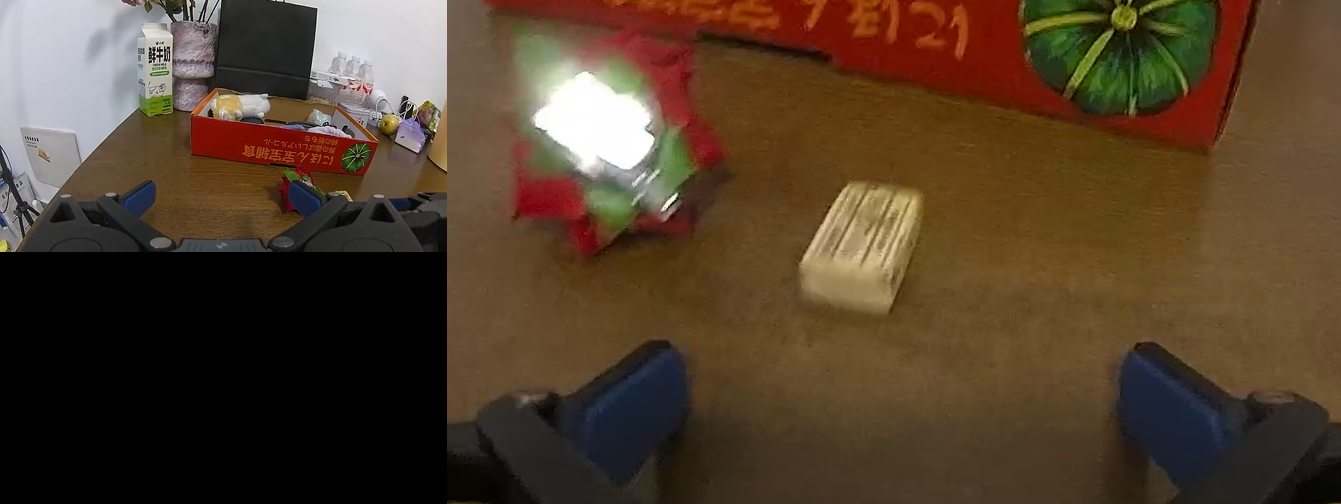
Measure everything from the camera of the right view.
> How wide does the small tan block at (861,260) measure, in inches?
~0.9 in
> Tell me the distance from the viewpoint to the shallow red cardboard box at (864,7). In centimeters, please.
~24.6 cm
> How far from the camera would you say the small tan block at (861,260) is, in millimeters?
~177 mm
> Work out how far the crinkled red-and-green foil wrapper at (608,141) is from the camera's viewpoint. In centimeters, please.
~18.3 cm
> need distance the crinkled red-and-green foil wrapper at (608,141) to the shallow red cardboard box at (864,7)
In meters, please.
~0.099 m
